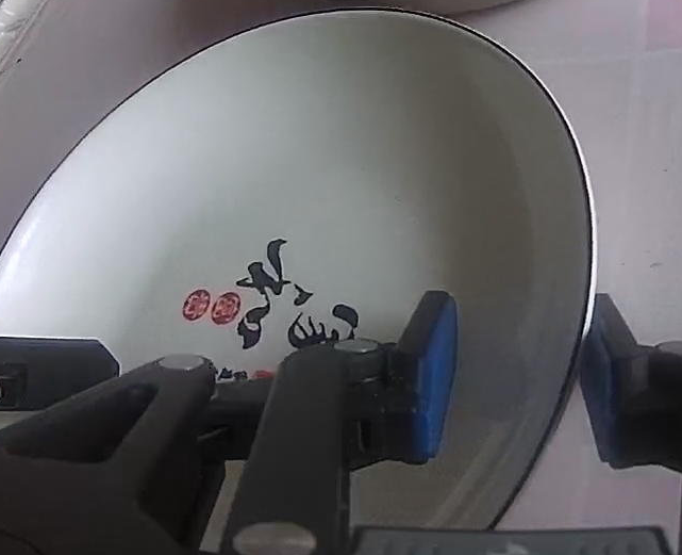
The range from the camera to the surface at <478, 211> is 0.17m.
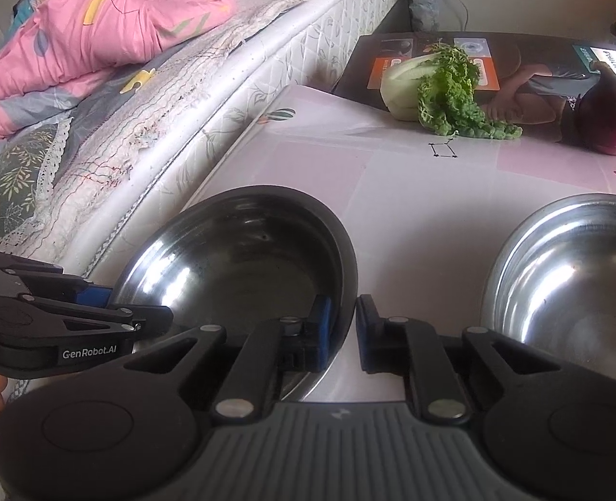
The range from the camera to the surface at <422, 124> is 0.33m.
